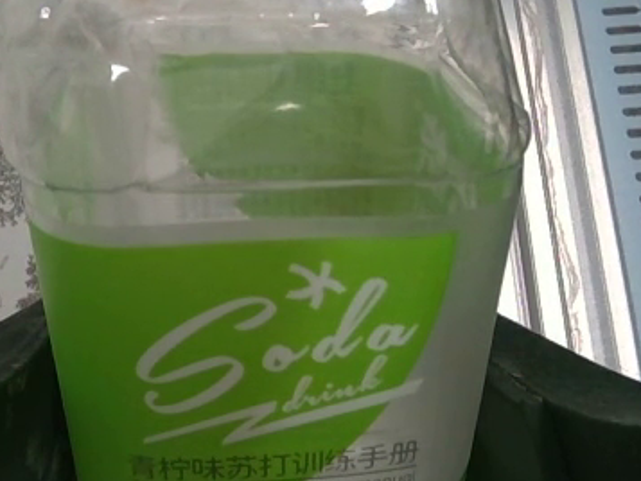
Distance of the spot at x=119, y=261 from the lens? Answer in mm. 67 millimeters.
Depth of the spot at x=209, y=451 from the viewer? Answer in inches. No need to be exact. 3 inches.
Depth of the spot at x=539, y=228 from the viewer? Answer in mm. 340 millimeters.
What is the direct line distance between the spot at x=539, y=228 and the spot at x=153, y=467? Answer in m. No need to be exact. 0.29 meters.
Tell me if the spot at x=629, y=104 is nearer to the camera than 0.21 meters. No.
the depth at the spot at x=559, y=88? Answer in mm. 354 millimeters.
